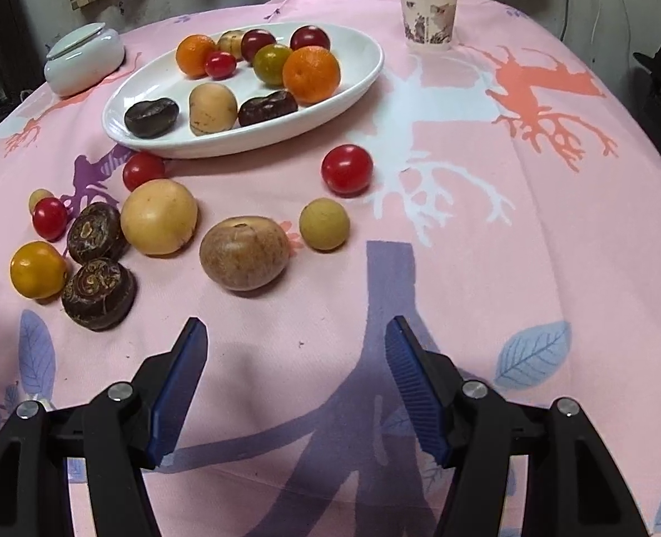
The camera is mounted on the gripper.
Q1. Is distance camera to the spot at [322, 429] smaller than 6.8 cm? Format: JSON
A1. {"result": false}

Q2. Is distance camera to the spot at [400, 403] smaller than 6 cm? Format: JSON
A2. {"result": false}

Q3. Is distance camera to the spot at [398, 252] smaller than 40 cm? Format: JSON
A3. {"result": true}

